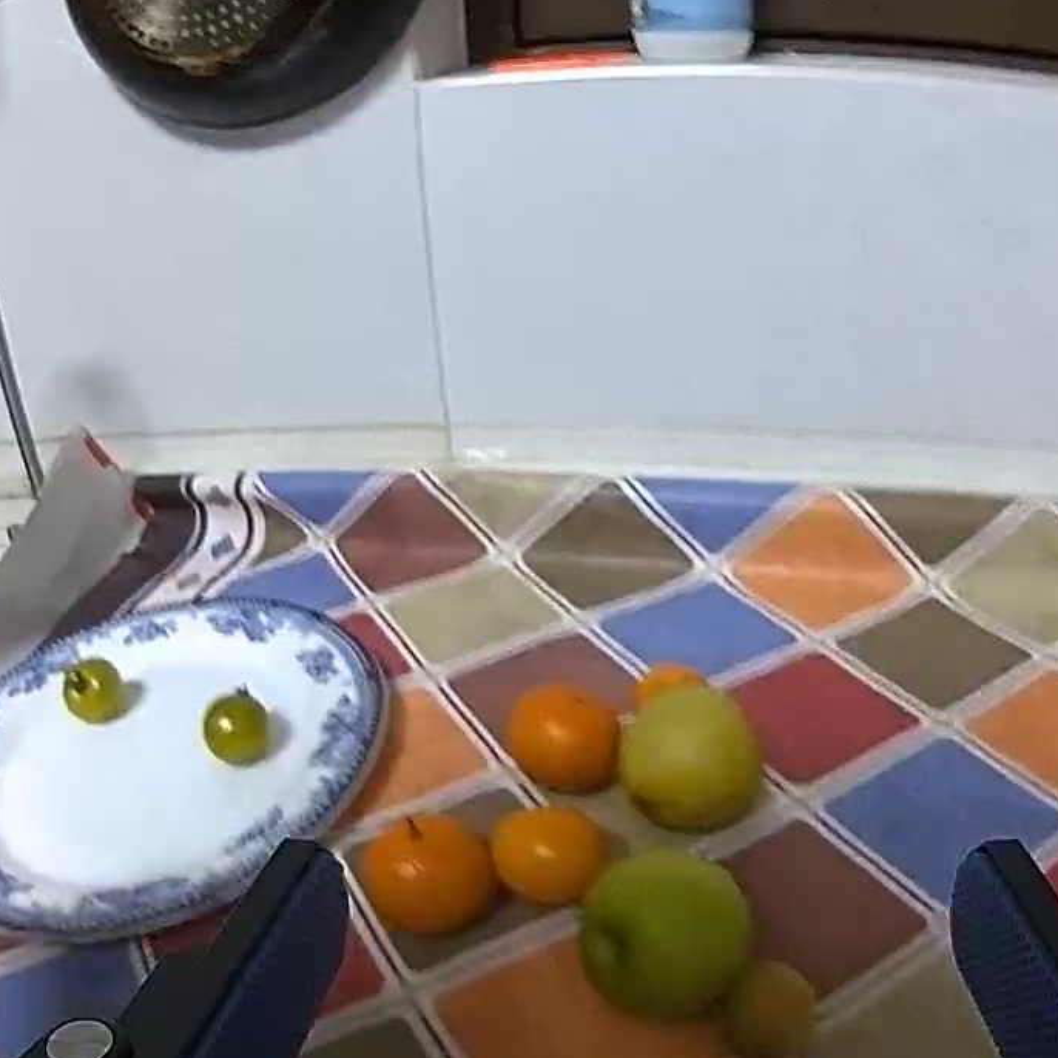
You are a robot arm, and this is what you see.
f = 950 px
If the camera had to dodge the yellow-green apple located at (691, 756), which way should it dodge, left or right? left
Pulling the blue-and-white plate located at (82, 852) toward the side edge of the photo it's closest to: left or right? left
